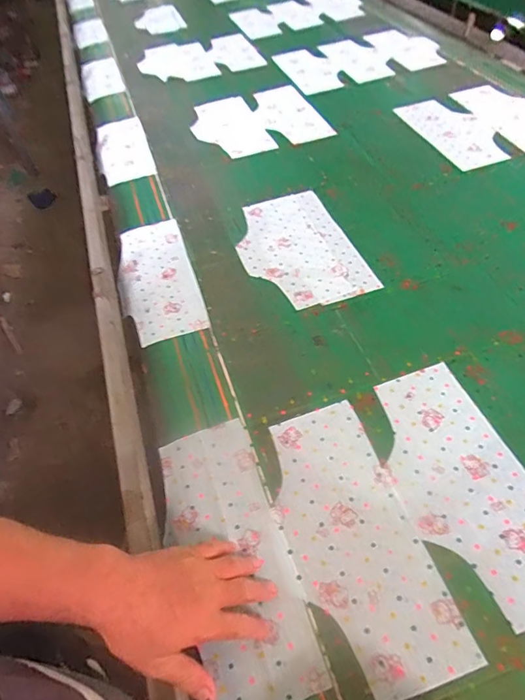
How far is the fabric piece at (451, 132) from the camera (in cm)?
105.3
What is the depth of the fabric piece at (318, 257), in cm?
83.9
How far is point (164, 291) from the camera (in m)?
0.82
